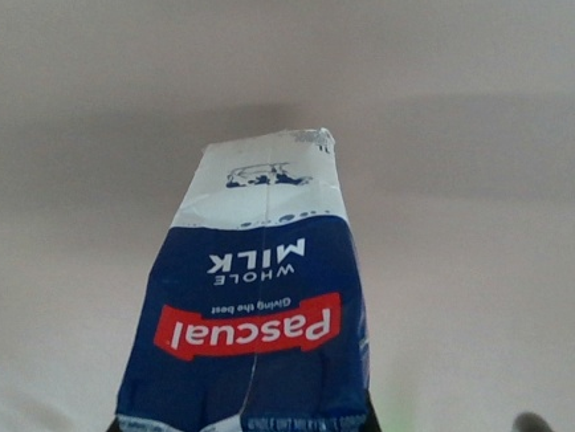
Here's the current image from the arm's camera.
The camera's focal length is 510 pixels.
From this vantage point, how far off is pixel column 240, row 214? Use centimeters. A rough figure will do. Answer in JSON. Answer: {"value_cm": 17}
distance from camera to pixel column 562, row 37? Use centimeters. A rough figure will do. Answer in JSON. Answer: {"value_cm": 34}
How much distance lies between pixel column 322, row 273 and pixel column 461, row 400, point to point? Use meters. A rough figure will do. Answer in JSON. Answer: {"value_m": 0.46}
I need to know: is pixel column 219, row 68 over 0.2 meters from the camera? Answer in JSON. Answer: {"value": true}
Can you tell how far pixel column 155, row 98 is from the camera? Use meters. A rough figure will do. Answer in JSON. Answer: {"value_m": 0.41}
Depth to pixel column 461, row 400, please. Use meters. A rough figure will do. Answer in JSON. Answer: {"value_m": 0.53}
